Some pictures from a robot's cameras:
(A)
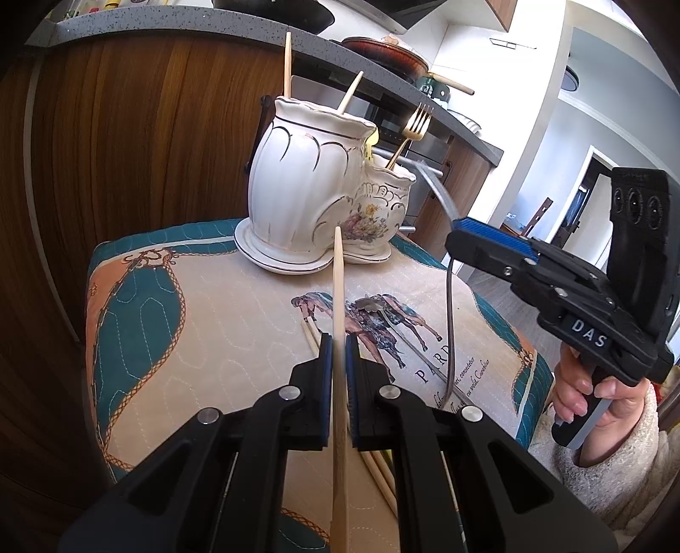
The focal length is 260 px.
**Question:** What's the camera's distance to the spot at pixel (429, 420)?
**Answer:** ~0.063 meters

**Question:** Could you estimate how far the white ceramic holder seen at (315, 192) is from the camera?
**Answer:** ~0.181 meters

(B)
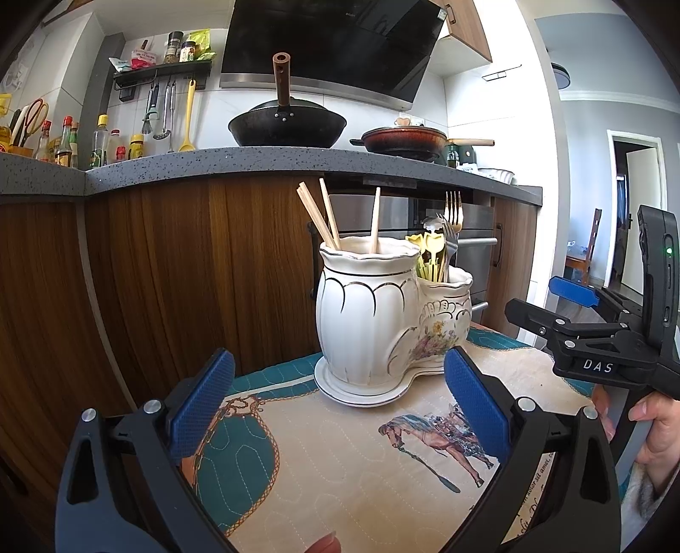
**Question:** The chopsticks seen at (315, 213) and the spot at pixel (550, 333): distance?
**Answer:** ~0.189 meters

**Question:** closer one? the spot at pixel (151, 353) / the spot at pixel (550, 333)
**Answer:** The spot at pixel (550, 333)

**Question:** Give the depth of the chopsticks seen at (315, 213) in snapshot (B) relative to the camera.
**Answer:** ~0.199 meters

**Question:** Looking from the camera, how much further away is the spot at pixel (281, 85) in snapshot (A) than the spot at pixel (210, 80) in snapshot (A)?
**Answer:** ~0.074 meters

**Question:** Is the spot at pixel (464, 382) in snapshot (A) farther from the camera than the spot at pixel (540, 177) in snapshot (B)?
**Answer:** No

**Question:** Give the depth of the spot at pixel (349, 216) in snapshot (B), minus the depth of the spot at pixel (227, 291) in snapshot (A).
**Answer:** 0.310 meters

